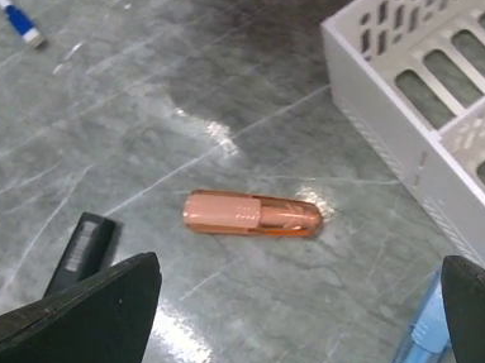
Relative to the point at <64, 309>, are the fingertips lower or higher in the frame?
The fingertips are higher in the frame.
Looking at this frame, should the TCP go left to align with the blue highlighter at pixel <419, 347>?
no
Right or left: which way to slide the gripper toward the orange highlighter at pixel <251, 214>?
For the orange highlighter at pixel <251, 214>, it's left.
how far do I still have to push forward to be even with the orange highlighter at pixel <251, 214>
Roughly 11 cm ahead of the tips.
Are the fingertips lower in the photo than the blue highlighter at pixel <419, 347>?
No.
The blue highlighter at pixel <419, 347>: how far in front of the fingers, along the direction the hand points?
Estimated 4 cm.
